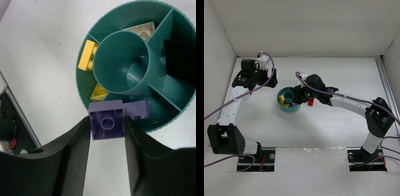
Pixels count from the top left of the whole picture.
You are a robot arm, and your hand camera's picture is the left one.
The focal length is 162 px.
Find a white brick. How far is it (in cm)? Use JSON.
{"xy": [142, 29], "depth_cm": 21.9}
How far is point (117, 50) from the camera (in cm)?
19.1
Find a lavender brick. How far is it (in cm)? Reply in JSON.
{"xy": [107, 121], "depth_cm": 14.7}
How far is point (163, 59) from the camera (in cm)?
22.0
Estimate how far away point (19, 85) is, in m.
0.42
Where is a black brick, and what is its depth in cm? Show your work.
Location: (181, 53)
Endpoints: (176, 78), (185, 44)
Size in pixels = √((185 − 176)² + (78 − 44)²) = 35 px
True size ≈ 4.2 cm
Depth = focal length × true size / size in pixels = 162 × 4.2 / 35 = 19.4 cm
